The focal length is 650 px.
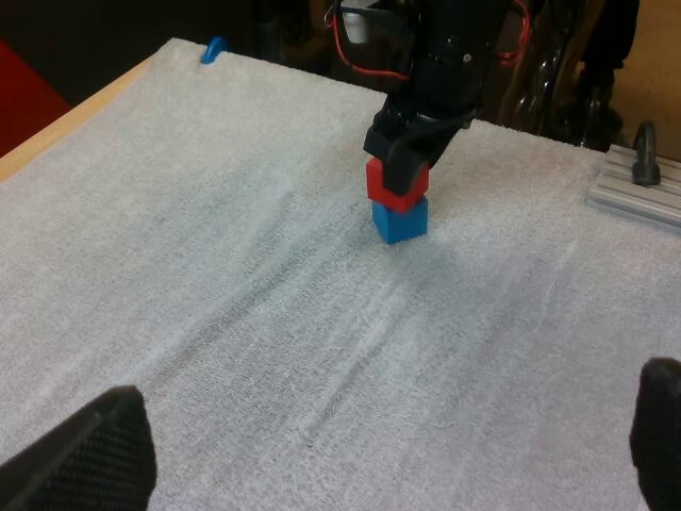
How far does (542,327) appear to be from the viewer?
51.6 cm

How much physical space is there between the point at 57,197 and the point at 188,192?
13.3cm

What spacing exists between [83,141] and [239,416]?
0.419 metres

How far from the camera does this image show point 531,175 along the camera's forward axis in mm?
646

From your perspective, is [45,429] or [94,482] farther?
[45,429]

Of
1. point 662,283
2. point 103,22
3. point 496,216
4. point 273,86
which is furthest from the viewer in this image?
point 103,22

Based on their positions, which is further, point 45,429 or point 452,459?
point 45,429

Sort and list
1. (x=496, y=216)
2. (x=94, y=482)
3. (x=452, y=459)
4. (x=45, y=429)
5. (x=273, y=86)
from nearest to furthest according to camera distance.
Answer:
(x=94, y=482) → (x=452, y=459) → (x=45, y=429) → (x=496, y=216) → (x=273, y=86)

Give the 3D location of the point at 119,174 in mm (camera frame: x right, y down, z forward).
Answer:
(-245, -98, 684)

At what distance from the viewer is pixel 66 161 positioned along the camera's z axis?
2.311 ft

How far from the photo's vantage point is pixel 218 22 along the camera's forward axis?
1.133 metres

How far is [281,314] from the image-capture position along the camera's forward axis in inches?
21.25

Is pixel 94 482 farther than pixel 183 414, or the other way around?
pixel 183 414

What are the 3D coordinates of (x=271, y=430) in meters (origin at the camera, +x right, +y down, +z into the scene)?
(-0.059, 0.117, 0.465)

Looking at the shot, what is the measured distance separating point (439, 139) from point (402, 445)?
0.226 metres

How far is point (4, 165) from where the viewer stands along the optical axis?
2.320 ft

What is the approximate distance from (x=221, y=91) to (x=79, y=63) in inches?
17.50

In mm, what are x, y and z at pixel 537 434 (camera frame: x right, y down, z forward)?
(127, 116, 452)

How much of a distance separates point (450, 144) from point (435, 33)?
0.866 feet

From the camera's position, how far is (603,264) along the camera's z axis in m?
0.558

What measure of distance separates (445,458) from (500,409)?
56 millimetres

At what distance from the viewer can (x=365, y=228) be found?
60.7 centimetres

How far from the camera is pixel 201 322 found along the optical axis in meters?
0.539
